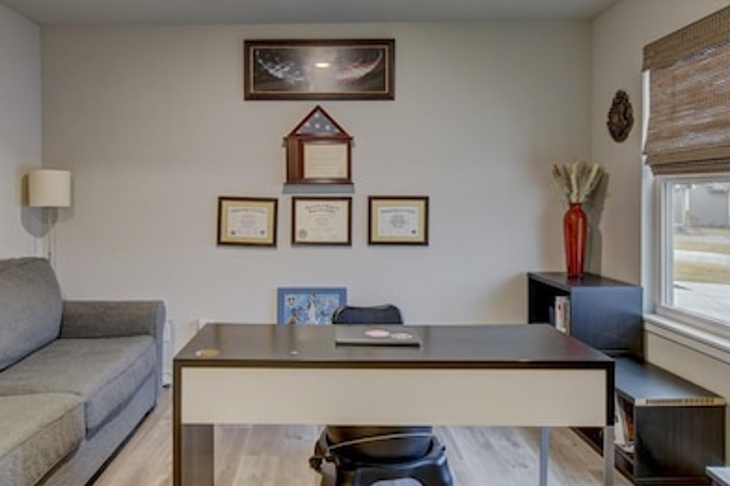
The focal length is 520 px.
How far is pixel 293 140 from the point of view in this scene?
3.48 metres

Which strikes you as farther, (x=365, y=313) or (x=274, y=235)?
(x=274, y=235)

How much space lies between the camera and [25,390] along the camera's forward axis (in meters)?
2.17

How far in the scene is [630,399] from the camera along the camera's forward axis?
2616mm

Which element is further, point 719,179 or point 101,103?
point 101,103

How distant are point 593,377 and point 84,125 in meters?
3.39

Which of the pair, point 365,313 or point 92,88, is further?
point 92,88

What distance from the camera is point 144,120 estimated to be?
345 centimetres

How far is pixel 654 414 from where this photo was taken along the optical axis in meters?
2.61

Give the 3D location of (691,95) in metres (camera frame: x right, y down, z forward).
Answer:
(1.60, -0.74, 2.66)

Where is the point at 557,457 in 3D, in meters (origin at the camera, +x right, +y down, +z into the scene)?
(0.99, 1.10, 2.93)

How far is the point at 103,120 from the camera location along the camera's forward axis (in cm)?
344

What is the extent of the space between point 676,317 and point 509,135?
1.47 m

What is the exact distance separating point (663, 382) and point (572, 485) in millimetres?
685

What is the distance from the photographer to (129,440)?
9.41ft

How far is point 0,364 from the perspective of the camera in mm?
2371

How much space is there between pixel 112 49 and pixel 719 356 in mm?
3931

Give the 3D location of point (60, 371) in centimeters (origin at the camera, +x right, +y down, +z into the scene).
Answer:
(-144, 60, 239)

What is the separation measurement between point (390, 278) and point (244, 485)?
1.61 metres

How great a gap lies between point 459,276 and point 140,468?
7.33 feet

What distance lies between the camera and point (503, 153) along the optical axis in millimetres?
3618
